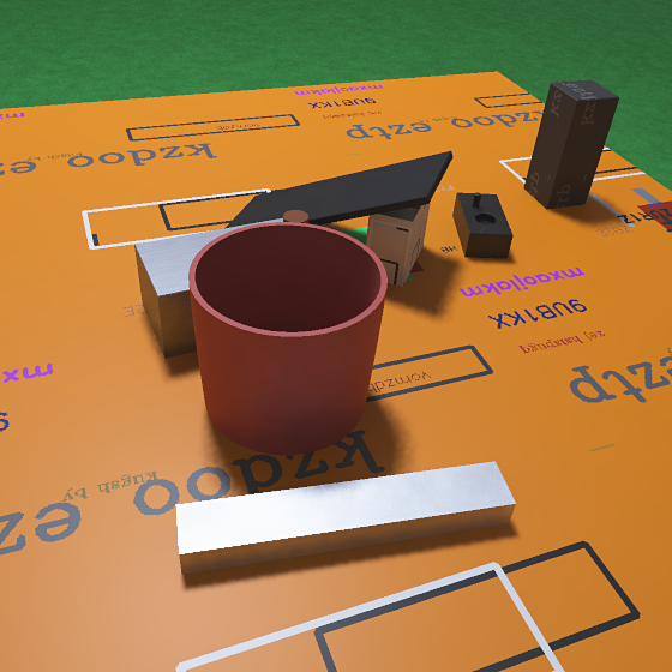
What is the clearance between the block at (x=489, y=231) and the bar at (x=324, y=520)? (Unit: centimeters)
22.2 cm.

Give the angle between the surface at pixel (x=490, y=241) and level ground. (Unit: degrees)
90 degrees.

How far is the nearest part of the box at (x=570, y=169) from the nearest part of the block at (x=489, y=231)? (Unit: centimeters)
5.5 cm.

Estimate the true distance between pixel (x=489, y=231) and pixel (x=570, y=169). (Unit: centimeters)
11.6 cm.

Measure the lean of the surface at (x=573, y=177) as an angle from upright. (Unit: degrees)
0 degrees.

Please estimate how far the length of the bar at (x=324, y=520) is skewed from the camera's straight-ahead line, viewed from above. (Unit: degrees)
75 degrees.

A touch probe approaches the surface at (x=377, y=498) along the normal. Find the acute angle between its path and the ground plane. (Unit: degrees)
90 degrees.

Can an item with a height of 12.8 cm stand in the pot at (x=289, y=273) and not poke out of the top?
Nope.

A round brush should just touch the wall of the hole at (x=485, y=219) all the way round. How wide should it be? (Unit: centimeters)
1.7 cm.

